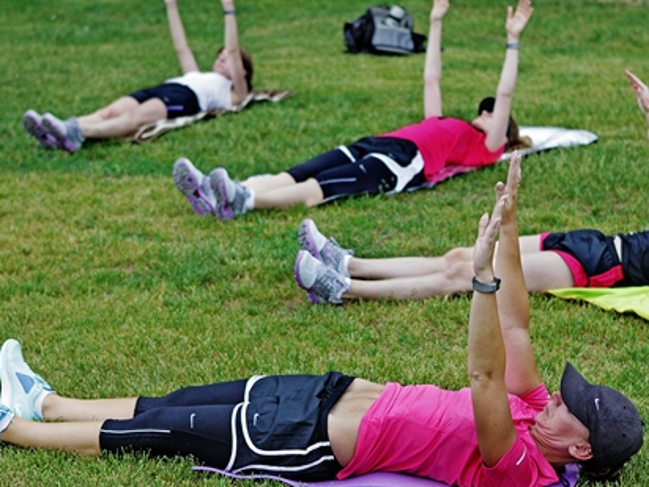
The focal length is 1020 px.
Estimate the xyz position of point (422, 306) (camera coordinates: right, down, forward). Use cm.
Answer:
(60, 38, 616)

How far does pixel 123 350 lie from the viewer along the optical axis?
5671mm

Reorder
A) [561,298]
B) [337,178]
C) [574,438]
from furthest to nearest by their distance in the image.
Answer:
[337,178]
[561,298]
[574,438]

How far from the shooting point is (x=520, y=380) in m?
4.40

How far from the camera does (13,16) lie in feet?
56.5

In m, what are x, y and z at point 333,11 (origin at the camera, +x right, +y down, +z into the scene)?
(0.14, -3.70, 16.32)

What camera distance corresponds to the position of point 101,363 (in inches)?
218

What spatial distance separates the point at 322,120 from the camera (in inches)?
410

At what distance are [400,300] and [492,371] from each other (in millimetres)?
2366

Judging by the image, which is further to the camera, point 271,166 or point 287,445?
point 271,166

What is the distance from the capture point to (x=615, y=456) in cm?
402

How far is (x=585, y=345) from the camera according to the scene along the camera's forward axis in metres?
5.58

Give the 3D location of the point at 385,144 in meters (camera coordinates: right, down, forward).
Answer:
(0.49, -0.80, 8.25)

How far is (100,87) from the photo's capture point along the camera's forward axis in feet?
40.1

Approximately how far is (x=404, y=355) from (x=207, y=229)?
8.30 feet

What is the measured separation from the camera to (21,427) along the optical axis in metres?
4.62

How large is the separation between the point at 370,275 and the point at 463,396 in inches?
88.6

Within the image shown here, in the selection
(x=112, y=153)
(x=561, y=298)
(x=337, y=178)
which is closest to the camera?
(x=561, y=298)

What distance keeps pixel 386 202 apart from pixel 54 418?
12.2ft

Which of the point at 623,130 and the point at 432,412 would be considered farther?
the point at 623,130

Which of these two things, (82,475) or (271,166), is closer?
(82,475)

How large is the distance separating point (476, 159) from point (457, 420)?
473cm

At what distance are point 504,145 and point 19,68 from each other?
734 centimetres
